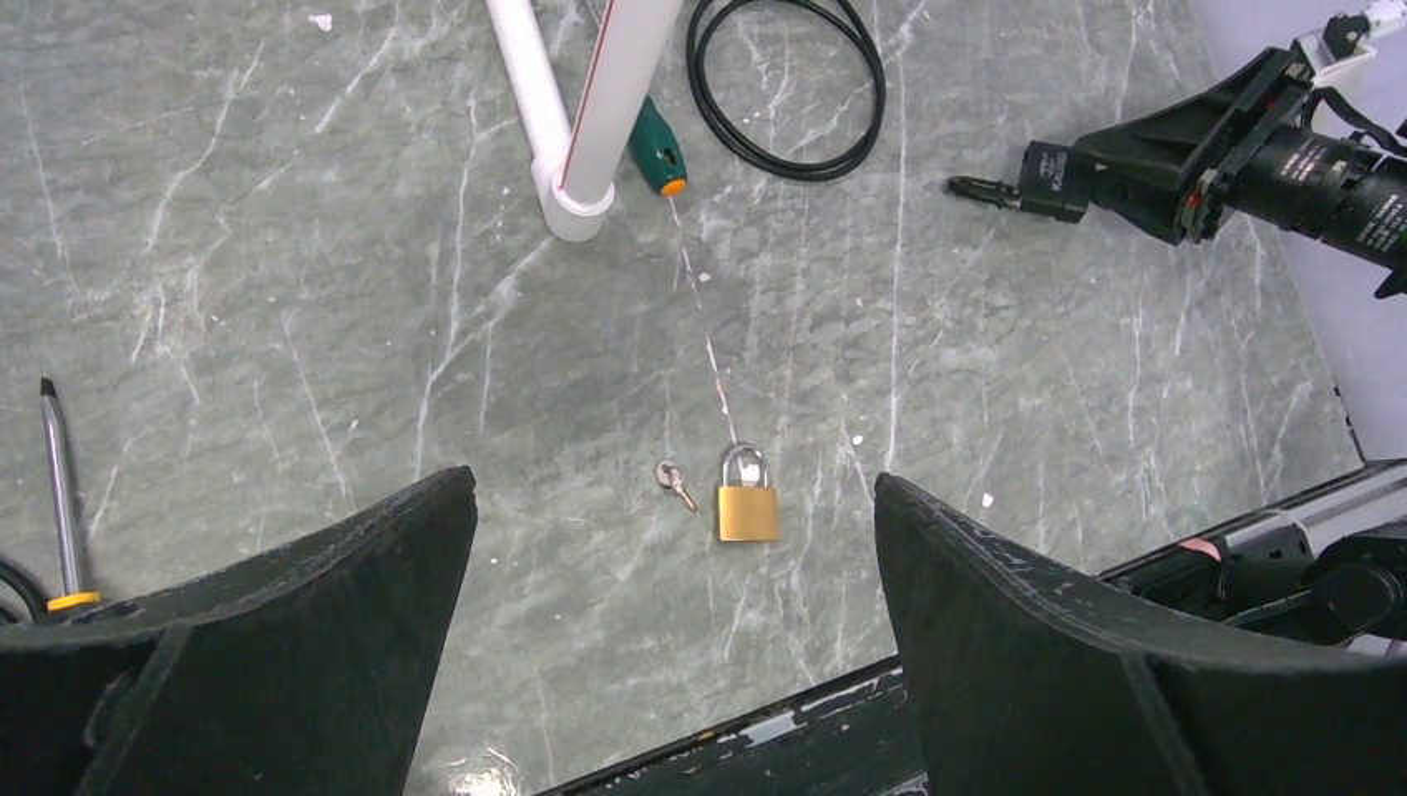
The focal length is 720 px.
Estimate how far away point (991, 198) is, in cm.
53.5
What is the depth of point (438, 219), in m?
0.398
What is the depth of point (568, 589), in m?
0.381
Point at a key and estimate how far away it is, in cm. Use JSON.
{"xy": [666, 471], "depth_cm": 41.2}
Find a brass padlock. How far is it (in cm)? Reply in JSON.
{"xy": [749, 513], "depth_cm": 41.1}
